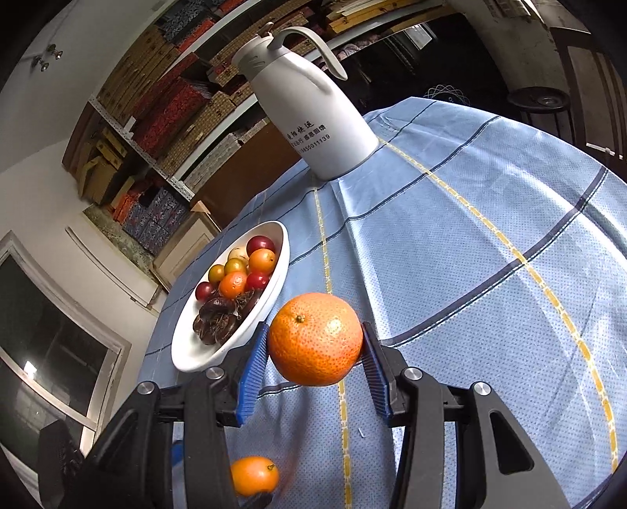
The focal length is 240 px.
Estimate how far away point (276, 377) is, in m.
0.20
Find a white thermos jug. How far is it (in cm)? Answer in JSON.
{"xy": [314, 115], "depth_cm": 32.7}
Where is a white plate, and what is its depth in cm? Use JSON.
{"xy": [190, 354], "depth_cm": 30.4}
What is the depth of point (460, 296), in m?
0.14
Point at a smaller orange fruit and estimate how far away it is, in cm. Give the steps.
Pixel: (262, 260)
Edge pixels: (261, 272), (264, 248)
Apparent size = √((264 - 261)² + (272 - 248)²) = 24 px
True size ≈ 3.1 cm
Depth = focal length × true size / apparent size = 240 × 3.1 / 24 = 31.0 cm
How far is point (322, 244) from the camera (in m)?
0.30
